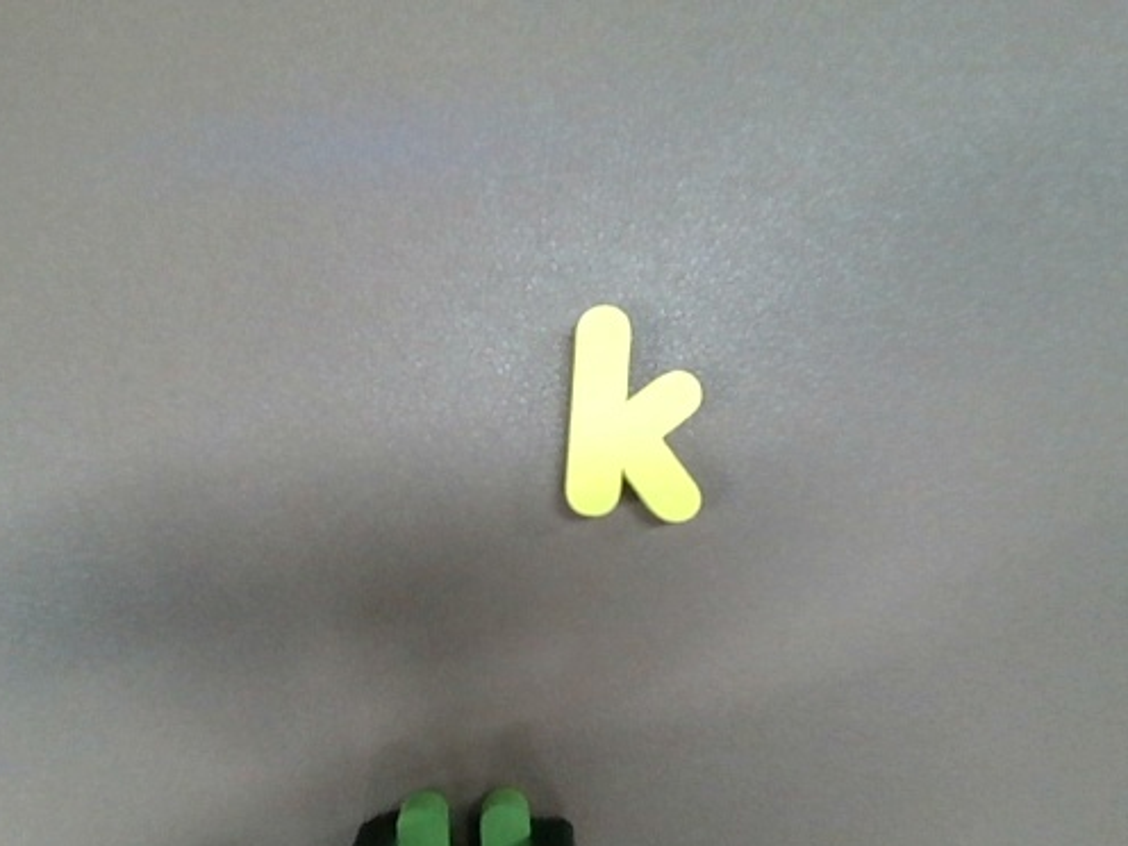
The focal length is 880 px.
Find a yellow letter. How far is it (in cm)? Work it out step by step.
Position in the image: (617, 430)
Edge pixels: (572, 409), (688, 417)
Size in the image = √((688 - 572)² + (417 - 409)²) = 116 px
True size ≈ 1.9 cm
Distance from the camera = focal length · true size / size in the image = 880 · 1.9 / 116 = 14.4 cm
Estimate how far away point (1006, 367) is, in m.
0.148
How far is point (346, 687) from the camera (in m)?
0.153
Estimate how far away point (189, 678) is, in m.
0.152
